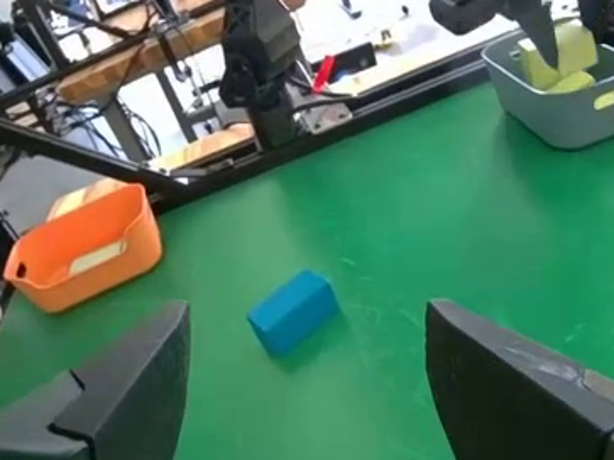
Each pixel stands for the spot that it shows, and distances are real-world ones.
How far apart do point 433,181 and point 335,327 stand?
18.3 cm

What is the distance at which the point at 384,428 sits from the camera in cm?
32.2

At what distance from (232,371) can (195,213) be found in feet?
0.86

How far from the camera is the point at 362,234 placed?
479mm

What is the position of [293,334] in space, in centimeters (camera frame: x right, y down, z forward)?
(-1.1, 7.5, 39.3)

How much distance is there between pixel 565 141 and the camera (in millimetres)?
470

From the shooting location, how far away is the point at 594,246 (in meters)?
0.38

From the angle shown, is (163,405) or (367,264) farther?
(367,264)

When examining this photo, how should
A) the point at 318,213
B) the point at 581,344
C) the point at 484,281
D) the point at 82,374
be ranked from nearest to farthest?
the point at 82,374, the point at 581,344, the point at 484,281, the point at 318,213

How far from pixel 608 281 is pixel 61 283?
1.493 ft

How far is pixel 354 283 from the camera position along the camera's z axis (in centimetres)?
43.1

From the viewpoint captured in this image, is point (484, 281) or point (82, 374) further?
point (484, 281)

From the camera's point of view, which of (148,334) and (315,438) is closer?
(148,334)

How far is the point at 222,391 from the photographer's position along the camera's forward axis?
1.256 feet

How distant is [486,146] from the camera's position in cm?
52.9

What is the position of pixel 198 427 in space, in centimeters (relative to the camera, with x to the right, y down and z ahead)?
(-7.4, 13.4, 36.4)

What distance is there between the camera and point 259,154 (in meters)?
0.64

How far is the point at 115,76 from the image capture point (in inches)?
56.97

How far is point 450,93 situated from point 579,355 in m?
0.39

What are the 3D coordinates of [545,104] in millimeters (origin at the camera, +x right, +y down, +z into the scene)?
(193, -103, 462)

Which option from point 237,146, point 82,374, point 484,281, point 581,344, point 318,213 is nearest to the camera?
point 82,374

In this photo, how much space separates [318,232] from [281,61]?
0.657 feet

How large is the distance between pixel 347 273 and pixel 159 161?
39.1 cm
